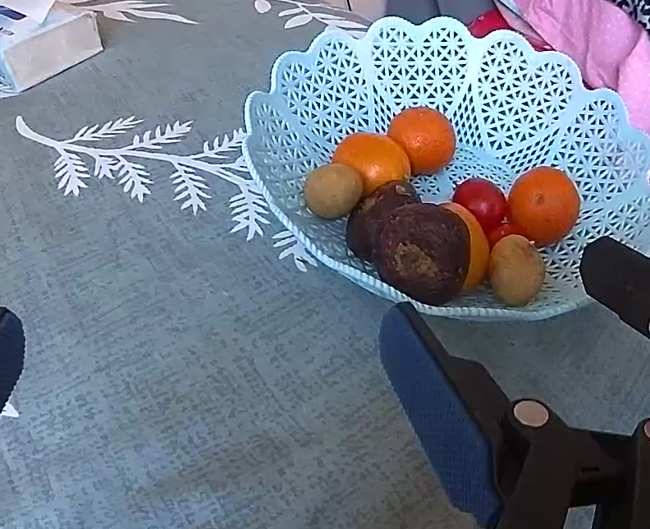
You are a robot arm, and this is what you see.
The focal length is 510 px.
Verify: the tissue pack near column 25, row 38 has smaller depth from the camera than the teal leaf-print cloth near column 43, row 255.

No

What's the range from the camera to the surface at column 436, row 506? [mm] Number only.

163

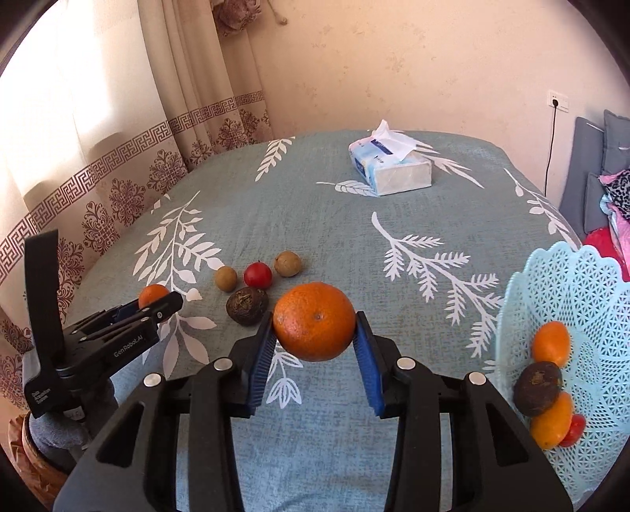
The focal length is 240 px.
Verify: the red fruit near column 258, row 275 has smaller depth from the camera than the surface at column 456, row 138.

Yes

What's the range from the camera to the surface at column 281, row 384? [mm] Number only.

169

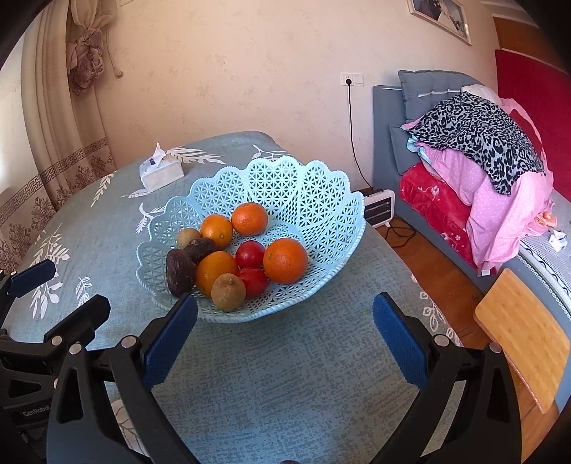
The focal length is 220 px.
Verify: the small heater near column 380, row 207 has smaller depth from the camera than the tissue pack near column 161, row 173.

No

What's the range from the camera to the surface at column 106, row 164? [mm] Number only.

896

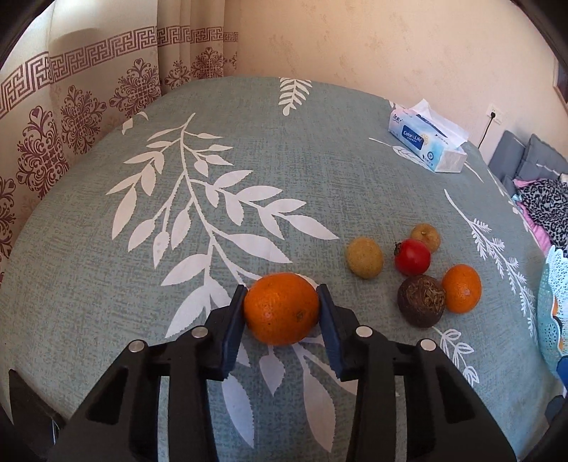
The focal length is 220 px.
Verify: the large orange near column 280, row 308 has smaller depth from the camera than the tissue box near column 428, row 140.

Yes

What's the range from the camera to the yellowish fruit near column 365, row 258? [mm] Number only.

133

